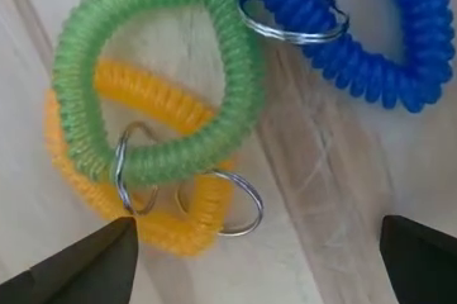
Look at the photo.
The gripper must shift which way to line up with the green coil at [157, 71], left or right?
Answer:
left
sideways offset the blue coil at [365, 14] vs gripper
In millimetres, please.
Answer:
right: 22 millimetres
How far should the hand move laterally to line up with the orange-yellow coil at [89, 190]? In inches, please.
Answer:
left: 1.7 inches
